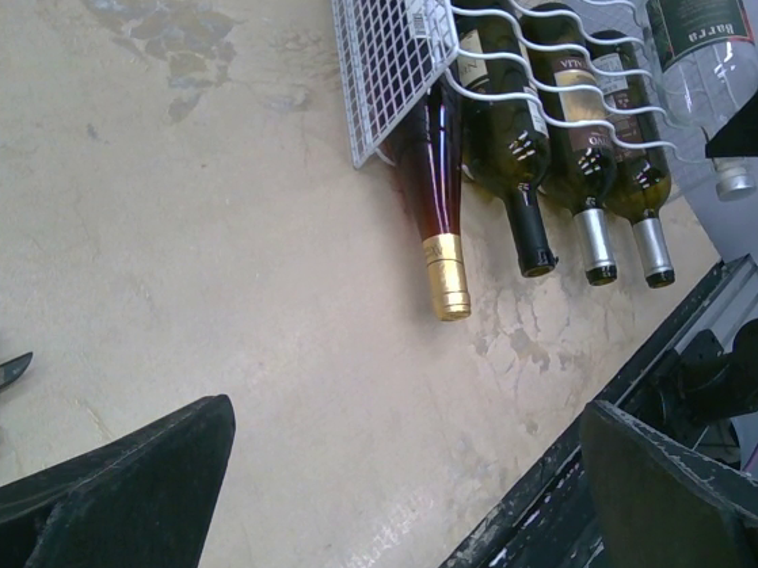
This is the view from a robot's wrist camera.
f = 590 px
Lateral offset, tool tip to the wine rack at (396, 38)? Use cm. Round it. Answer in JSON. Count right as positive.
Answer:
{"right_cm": -2}
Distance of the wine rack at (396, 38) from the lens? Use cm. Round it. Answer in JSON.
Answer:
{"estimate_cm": 43}
